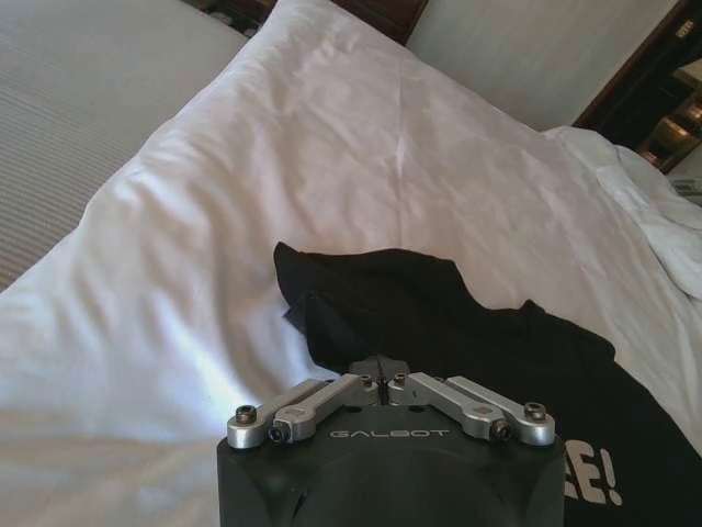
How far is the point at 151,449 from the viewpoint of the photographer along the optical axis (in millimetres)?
250

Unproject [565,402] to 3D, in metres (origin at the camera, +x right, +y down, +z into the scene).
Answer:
(0.229, 0.143, 0.462)

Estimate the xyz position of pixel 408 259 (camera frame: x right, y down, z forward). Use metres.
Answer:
(0.061, -0.011, 0.471)

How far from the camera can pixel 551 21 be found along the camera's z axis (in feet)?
9.828

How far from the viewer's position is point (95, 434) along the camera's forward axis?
9.49 inches

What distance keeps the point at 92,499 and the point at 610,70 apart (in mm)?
3927

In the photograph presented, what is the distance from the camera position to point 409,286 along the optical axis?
461mm

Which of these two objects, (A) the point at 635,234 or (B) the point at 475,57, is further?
(B) the point at 475,57

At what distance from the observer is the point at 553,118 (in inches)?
134.07

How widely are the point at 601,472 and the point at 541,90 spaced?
3.487m

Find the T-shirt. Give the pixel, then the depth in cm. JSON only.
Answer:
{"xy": [461, 318], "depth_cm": 47.1}

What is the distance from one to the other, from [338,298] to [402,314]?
0.275ft

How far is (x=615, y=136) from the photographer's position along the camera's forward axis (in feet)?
10.588

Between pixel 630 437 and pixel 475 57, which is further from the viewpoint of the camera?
pixel 475 57

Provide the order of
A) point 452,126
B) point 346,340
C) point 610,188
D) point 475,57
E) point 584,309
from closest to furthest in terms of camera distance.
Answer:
1. point 346,340
2. point 584,309
3. point 452,126
4. point 610,188
5. point 475,57

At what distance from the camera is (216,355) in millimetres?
302

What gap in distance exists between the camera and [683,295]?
983 millimetres

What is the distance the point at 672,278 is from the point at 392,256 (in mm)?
924
